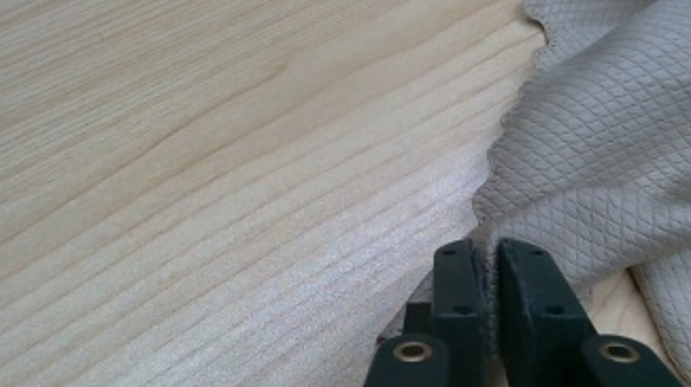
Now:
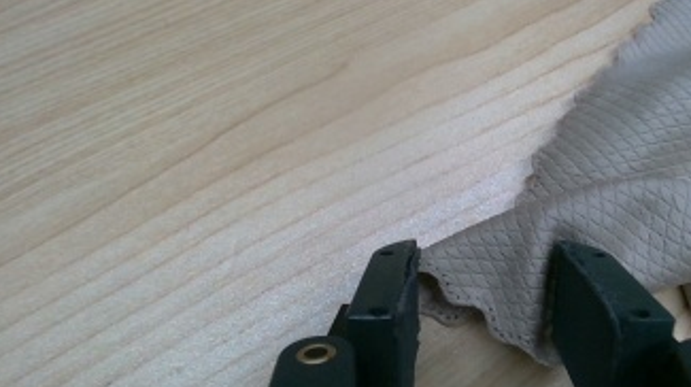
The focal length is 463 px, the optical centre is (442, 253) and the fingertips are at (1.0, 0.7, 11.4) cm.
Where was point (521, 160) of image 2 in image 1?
[462, 146]
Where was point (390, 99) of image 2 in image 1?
[329, 95]
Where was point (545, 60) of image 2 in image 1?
[479, 50]
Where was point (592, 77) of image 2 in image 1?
[526, 62]
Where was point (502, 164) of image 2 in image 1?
[443, 151]
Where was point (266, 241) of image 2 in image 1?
[211, 240]
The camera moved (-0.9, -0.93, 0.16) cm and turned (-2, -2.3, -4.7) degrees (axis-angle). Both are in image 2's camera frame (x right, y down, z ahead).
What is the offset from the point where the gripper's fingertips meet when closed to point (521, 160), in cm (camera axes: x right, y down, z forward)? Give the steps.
Match in image 1: (462, 146)
Lens distortion: small
Without the rotation = (462, 146) rotated by (2, 2.3, 4.7) degrees = (490, 131)
Parallax in x = 490 - 521 = -31 px
Pixels from centre = 490 - 442 = 48 px
Depth = (focal length · move right - pixels from centre · move ahead) / parallax = (463 · (-0.9) - 48 · 0.16) / (-31) = (-416.7 - 7.68) / (-31) = -424.38 / (-31) = 13.7 cm
Right of the camera = (x - centre x) · depth / focal length = (521 - 442) · 13.7 / 463 = 2.3 cm
Down from the camera = (y - centre y) · depth / focal length = (160 - 253) · 13.7 / 463 = -2.8 cm
From the fingertips = (right, down, depth) - fingertips = (2.3, -2.8, 13.7) - (1.0, 0.7, 11.4) = (1.3, -3.5, 2.3) cm
Between the fingers? no
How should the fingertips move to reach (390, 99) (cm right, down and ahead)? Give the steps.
Match in image 1: (329, 95)
Lens distortion: small
Without the rotation = (329, 95) rotated by (2, 2.3, 4.7) degrees = (361, 70)
Parallax in x = 361 - 390 = -29 px
Pixels from centre = 361 - 442 = -81 px
Depth = (focal length · move right - pixels from centre · move ahead) / parallax = (463 · (-0.9) - (-81) · 0.16) / (-29) = (-416.7 - (-12.96)) / (-29) = -403.74 / (-29) = 13.9 cm
Right of the camera = (x - centre x) · depth / focal length = (390 - 442) · 13.9 / 463 = -1.6 cm
Down from the camera = (y - centre y) · depth / focal length = (99 - 253) · 13.9 / 463 = -4.6 cm
From the fingertips = (right, down, depth) - fingertips = (-1.6, -4.6, 13.9) - (1.0, 0.7, 11.4) = (-2.6, -5.3, 2.5) cm
Between the fingers? no
